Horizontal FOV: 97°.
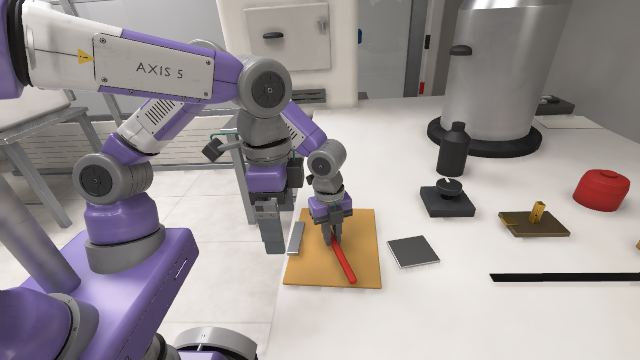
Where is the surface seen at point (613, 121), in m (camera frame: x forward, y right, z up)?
(1.389, 1.446, 0.288)

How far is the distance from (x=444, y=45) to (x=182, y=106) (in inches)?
109.21

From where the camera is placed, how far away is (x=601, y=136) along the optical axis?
3.827 ft

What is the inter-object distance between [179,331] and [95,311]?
1.138m

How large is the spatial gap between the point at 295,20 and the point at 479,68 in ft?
3.051

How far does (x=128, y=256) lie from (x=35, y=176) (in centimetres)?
219.0

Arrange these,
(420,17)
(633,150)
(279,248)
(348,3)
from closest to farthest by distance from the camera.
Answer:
(279,248) < (633,150) < (348,3) < (420,17)

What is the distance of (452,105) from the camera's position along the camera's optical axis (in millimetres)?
1134

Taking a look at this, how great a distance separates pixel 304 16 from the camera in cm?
143.9

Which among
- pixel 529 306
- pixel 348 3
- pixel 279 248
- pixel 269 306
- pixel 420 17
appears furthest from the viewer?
pixel 420 17

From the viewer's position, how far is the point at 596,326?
0.514 meters

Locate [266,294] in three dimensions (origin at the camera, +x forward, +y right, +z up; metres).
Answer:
(1.613, -0.306, -0.655)

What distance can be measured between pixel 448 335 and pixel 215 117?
2662 millimetres

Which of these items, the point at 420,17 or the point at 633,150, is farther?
the point at 420,17

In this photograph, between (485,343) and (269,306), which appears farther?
(269,306)

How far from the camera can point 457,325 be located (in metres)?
0.532

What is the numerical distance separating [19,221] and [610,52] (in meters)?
2.257

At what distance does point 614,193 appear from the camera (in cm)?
74.3

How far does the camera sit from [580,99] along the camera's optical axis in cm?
157.4

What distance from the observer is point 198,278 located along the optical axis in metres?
1.743

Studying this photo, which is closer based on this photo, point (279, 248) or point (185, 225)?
point (279, 248)

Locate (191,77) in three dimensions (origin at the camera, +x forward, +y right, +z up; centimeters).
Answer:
(28.1, -12.8, 10.2)

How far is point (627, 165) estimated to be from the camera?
0.966 m
